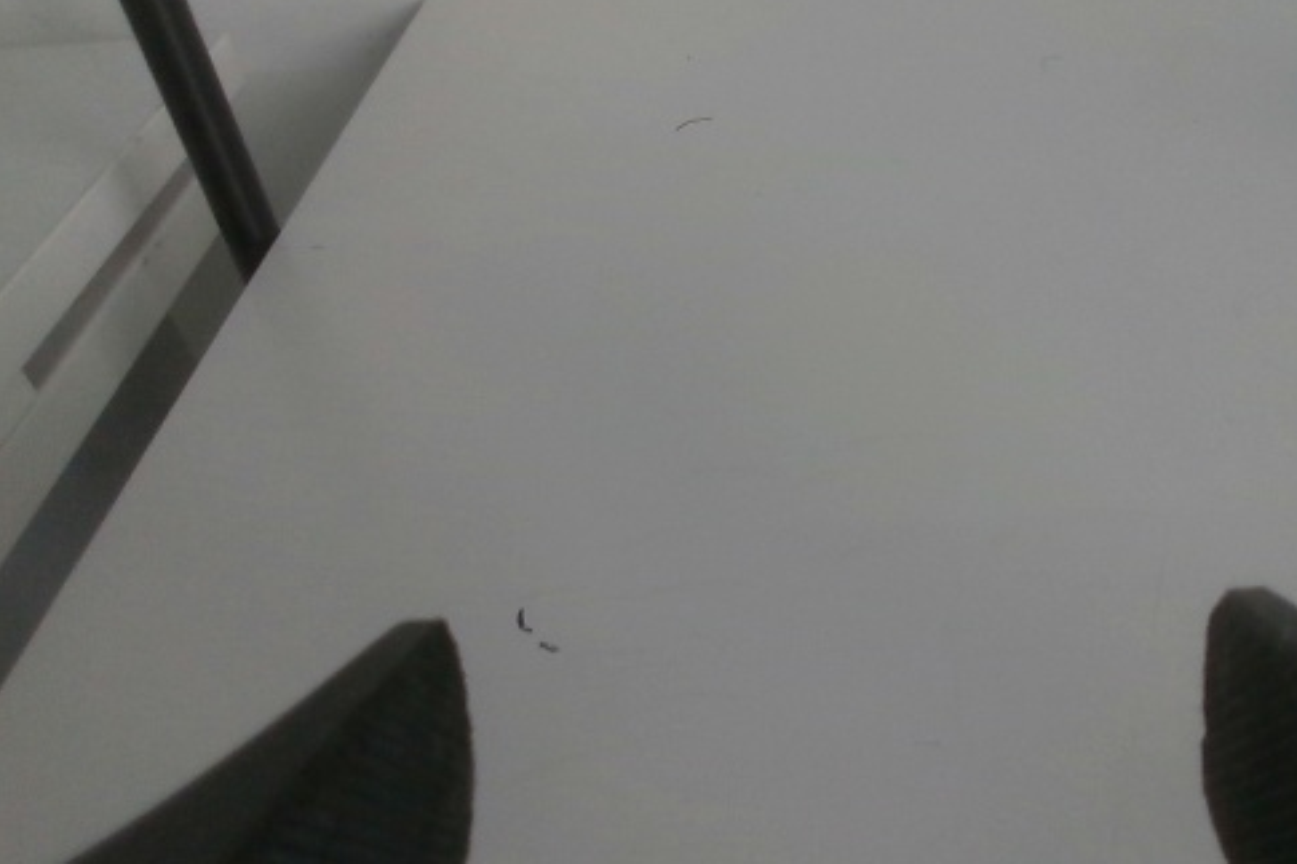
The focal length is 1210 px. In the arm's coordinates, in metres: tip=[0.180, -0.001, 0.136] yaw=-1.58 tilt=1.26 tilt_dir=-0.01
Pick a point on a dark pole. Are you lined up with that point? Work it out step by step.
Dark pole: pixel (183, 76)
Spot straight below the gripper: below the picture
Gap right in the picture ~ -0.214 m
Gap up in the picture ~ 0.314 m
Picture right, in the arm's axes = (cos(yaw), sin(yaw)) = (cos(-1.58), sin(-1.58)) = (-0.009, -1.000)
Picture up, in the arm's axes = (-sin(yaw), cos(yaw)) = (1.000, -0.009)
Move = gap right * picture right + gap up * picture up = -0.214 * (-0.009, -1.000) + 0.314 * (1.000, -0.009) = (0.316, 0.211) m
New position = tip + move = (0.180, -0.001) + (0.316, 0.211) = (0.496, 0.210) m
Length of the move = sqrt(0.316**2 + 0.211**2) = 0.380 m
Lined up (within 0.02 m)? 0.380 >= 0.02, so no
